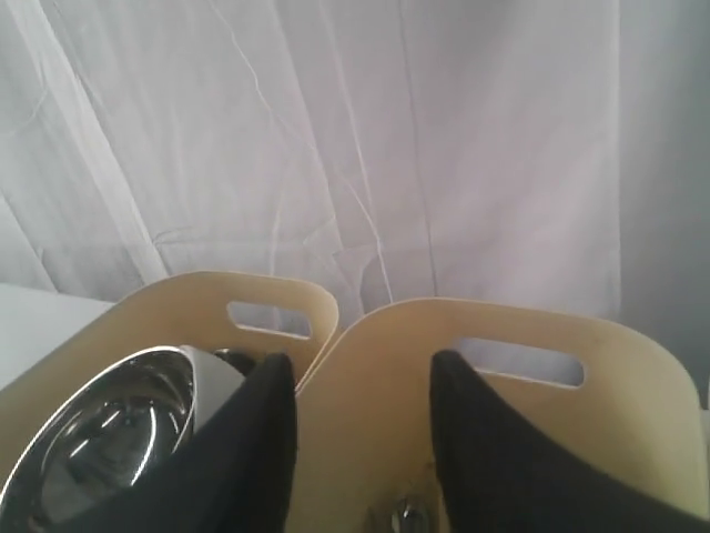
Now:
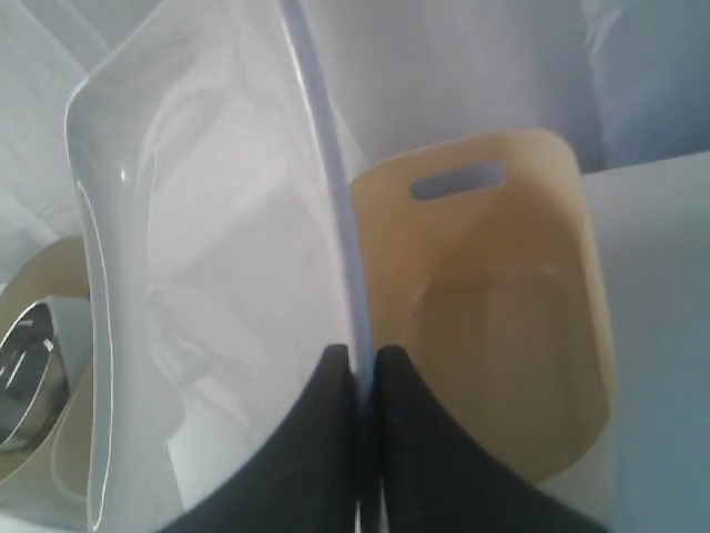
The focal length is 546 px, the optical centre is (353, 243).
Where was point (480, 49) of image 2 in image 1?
out of view
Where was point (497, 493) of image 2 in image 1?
on the gripper
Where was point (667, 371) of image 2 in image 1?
out of view
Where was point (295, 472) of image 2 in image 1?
on the gripper
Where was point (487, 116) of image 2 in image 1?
out of view
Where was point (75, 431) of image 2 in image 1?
out of view
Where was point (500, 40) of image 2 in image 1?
out of view
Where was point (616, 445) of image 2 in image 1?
out of view
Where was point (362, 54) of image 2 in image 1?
[707, 170]
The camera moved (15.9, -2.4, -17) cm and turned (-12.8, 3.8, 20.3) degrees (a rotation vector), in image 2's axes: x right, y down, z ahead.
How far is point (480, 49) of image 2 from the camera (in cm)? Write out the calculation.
In image 1: out of view, so can't triangulate
Depth by eye ≈ 50.4 cm
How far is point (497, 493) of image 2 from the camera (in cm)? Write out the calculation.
In image 1: it moves with the camera, so can't triangulate
Depth by eye ≈ 6.6 cm
